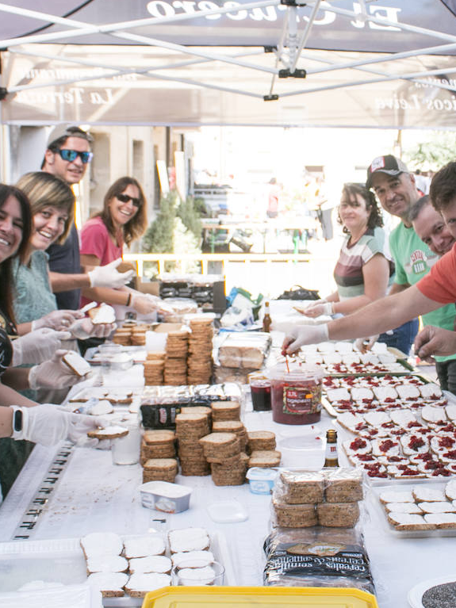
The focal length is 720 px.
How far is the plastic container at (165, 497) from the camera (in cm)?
218.9
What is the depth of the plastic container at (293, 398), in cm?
309.6
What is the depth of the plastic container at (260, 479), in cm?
236.3
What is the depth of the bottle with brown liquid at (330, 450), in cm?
227.5
